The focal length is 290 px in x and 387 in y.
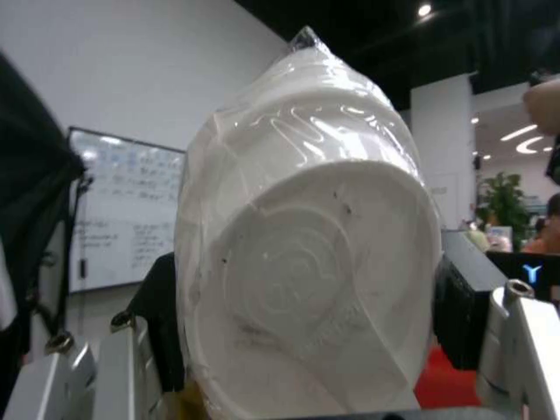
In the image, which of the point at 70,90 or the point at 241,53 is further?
the point at 241,53

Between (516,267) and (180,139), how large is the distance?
265.0cm

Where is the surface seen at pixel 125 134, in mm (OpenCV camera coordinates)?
(-1297, -506, 2401)

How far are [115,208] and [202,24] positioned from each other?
1745 mm

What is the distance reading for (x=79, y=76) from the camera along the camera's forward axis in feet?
7.066

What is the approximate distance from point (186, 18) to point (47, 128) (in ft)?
7.550

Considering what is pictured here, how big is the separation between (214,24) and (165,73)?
0.824 metres

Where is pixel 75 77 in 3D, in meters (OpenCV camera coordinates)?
(-1.538, -0.777, 2.134)

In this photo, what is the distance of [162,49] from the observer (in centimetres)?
267.5

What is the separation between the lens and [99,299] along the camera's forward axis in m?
2.307

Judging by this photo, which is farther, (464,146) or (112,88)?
(464,146)

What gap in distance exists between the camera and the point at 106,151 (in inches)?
88.61

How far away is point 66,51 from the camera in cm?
210.1

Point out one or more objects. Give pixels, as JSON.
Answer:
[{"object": "bowl", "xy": [309, 245]}]

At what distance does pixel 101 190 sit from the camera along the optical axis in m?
2.205

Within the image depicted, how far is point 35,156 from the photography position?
0.927 meters

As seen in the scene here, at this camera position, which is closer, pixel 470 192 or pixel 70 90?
pixel 70 90

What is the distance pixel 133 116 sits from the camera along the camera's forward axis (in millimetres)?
2450
